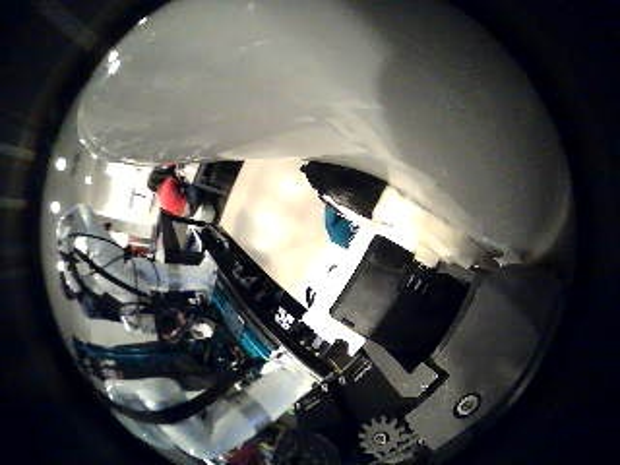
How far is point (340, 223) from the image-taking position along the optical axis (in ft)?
0.84

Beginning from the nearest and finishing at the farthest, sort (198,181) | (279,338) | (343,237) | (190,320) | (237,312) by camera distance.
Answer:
(343,237)
(279,338)
(237,312)
(190,320)
(198,181)

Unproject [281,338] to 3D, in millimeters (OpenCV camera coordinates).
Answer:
(-67, 267, 307)

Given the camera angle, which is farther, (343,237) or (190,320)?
(190,320)

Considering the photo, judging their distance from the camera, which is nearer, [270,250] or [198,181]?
[270,250]

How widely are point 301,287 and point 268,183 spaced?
35.9cm

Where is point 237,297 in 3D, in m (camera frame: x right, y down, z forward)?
(-0.215, 0.204, 0.389)

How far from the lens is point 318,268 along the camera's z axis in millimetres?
340

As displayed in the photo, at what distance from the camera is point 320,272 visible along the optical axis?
1.103 ft

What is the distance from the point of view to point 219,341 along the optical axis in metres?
0.47

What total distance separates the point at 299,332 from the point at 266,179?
2.424 feet

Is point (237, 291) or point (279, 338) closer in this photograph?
point (279, 338)

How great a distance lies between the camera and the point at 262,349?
1.051 ft

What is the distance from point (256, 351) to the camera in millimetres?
329

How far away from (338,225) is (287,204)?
216 millimetres

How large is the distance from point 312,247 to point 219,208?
6.210 ft

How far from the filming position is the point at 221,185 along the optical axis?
1.95 meters

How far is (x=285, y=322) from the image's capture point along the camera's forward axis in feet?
1.14

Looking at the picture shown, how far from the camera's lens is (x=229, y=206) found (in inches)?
23.68

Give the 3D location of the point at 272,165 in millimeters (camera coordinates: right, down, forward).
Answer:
(-133, -232, 498)

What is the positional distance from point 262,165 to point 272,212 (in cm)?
22.1

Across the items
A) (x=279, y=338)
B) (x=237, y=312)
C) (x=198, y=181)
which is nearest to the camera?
(x=279, y=338)

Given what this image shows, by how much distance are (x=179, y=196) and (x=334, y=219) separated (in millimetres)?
2349
